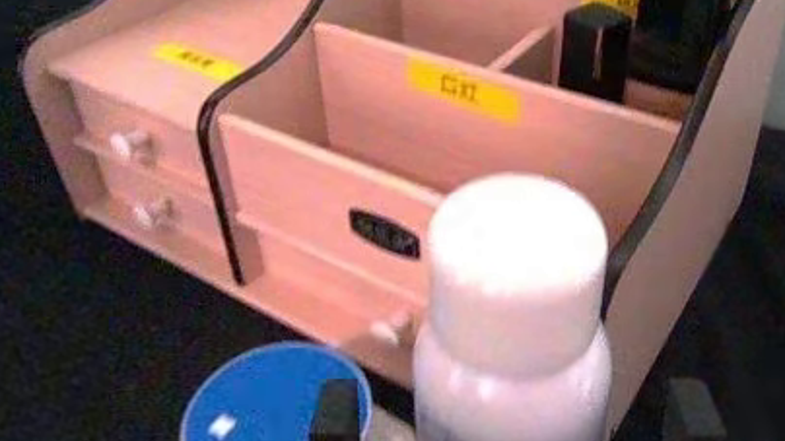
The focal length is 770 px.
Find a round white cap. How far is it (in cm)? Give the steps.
Pixel: (517, 239)
Edge pixels: (517, 173), (517, 373)
Span in the image = 373 - 173 = 200 px
Actual span: about 3.9 cm
Depth = focal length * actual span / span in the image = 770 * 3.9 / 200 = 15.0 cm
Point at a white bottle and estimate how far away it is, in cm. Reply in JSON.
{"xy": [510, 354], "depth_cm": 14.3}
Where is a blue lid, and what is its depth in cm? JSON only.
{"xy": [251, 412], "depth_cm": 22.0}
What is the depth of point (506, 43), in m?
0.343
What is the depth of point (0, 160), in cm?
42.0
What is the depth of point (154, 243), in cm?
35.4
